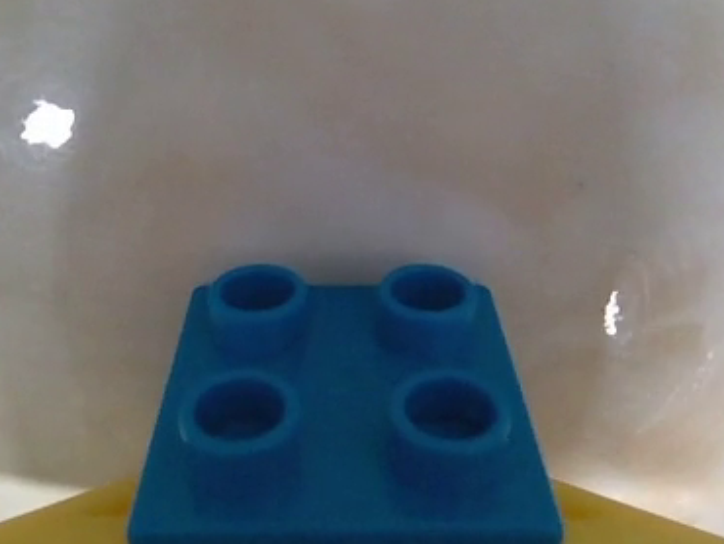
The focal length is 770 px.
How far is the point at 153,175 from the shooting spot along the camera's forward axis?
0.075 m

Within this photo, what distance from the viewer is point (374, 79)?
0.070 metres

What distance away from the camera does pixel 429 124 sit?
2.87 inches

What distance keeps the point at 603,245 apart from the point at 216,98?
4.2 centimetres

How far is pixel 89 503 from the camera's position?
79 mm

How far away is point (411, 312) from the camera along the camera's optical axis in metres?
0.070

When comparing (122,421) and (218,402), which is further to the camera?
(122,421)

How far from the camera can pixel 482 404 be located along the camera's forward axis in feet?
0.209

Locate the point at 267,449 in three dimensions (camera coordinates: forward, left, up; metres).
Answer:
(0.058, 0.007, -0.013)

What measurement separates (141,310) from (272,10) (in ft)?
0.117

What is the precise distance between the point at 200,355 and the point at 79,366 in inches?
0.94

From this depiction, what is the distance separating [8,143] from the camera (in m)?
0.073

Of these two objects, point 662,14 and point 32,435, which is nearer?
point 662,14

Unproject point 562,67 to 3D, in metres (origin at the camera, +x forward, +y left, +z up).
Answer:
(0.070, -0.018, 0.019)

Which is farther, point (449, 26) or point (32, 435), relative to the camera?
point (32, 435)

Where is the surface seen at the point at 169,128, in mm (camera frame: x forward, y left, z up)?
(72, 18, 14)

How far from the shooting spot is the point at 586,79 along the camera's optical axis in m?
0.071

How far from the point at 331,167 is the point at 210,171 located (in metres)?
0.012

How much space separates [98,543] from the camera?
0.072 meters

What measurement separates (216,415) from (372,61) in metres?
0.034
